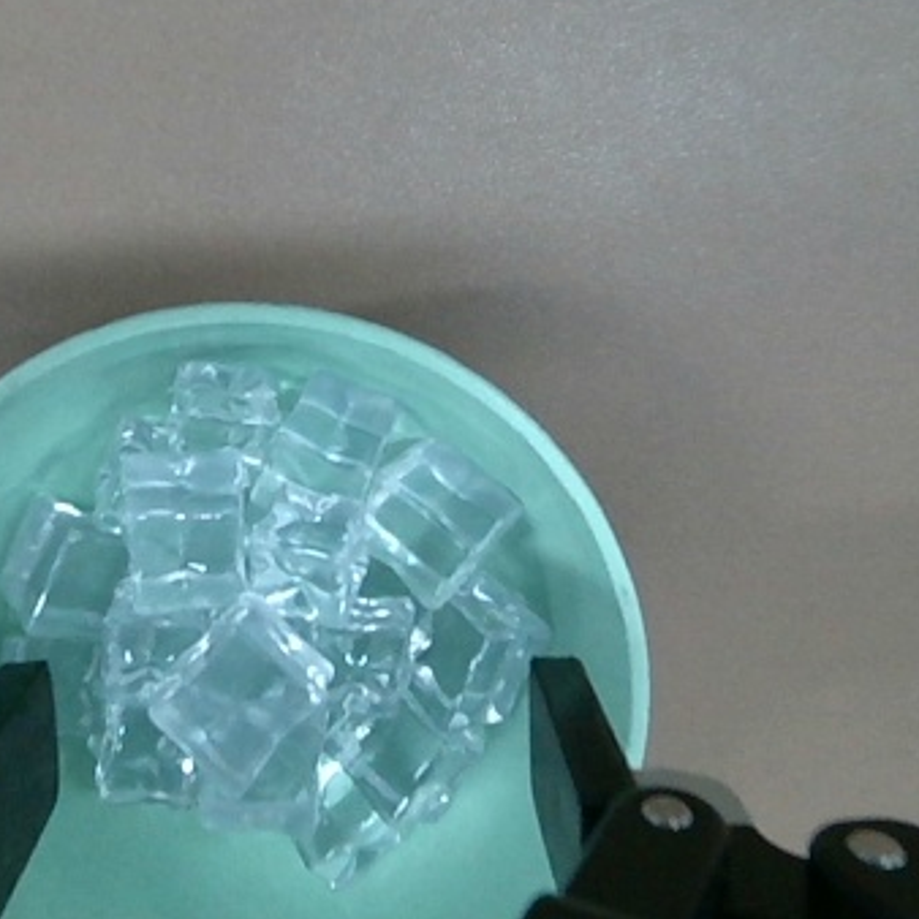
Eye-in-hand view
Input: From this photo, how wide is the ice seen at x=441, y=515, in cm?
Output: About 2.5 cm, judging by the image.
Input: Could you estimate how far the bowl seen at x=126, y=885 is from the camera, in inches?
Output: The depth is 8.0 in.
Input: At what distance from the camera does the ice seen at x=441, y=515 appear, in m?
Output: 0.198 m.
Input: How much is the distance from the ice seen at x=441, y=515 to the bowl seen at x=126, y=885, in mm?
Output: About 96 mm apart.
